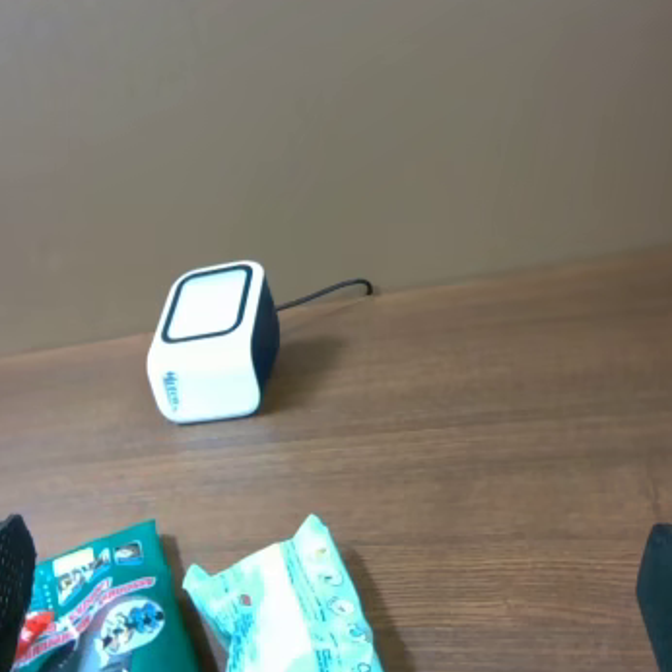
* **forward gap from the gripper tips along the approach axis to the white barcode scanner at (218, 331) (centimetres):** 37.4
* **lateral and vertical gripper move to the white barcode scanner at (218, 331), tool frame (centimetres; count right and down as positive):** -9.5, 14.0
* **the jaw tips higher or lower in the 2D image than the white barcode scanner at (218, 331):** lower
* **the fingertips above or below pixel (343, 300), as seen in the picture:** below
